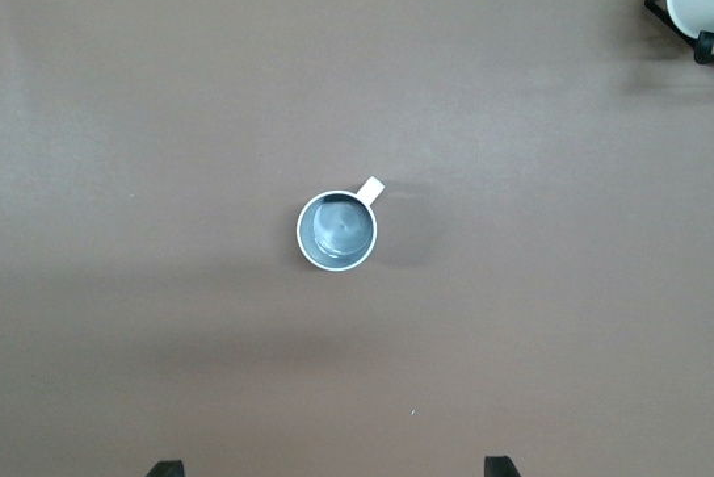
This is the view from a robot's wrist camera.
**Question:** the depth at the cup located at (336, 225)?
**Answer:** Roughly 60.9 cm

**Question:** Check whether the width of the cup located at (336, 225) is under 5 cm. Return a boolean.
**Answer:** False

